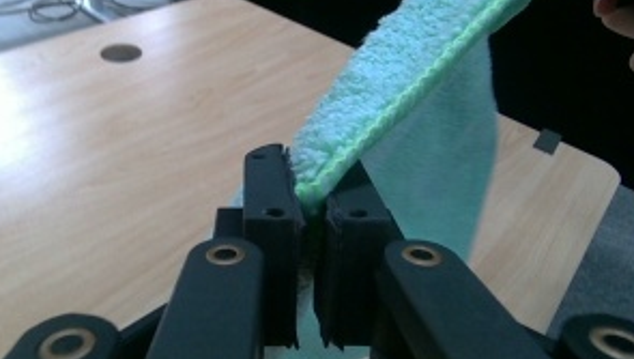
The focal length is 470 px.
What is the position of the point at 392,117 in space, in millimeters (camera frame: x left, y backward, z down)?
(-17, -108, -14)

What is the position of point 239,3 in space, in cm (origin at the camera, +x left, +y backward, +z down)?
(12.0, -70.8, -27.0)

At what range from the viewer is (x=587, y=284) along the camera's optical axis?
51.04 inches

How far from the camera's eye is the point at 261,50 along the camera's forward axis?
59.8 cm

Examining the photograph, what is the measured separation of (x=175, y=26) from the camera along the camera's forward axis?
61.2cm

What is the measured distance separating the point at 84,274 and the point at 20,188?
0.364 feet

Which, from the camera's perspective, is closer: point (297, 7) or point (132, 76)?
point (132, 76)

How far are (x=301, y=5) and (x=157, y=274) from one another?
109.5 cm

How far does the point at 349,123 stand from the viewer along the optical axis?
10.7cm

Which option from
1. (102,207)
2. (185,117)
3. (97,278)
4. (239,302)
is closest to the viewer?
(239,302)

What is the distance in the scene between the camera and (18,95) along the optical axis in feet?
1.458

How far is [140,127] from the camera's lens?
0.436 m

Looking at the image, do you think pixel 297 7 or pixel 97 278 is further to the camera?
pixel 297 7

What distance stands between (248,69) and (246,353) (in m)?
0.527

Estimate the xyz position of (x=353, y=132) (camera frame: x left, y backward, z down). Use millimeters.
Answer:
(-8, -106, -11)

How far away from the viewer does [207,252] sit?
0.244ft

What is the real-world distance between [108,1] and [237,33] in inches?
69.03

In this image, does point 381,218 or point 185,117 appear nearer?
point 381,218

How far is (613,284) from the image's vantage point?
1311mm

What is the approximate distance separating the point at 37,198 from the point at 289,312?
339 mm

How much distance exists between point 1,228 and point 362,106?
1.063 ft

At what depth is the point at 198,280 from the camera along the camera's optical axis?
0.068 meters

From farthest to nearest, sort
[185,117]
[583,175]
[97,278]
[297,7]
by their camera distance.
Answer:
[297,7] → [583,175] → [185,117] → [97,278]
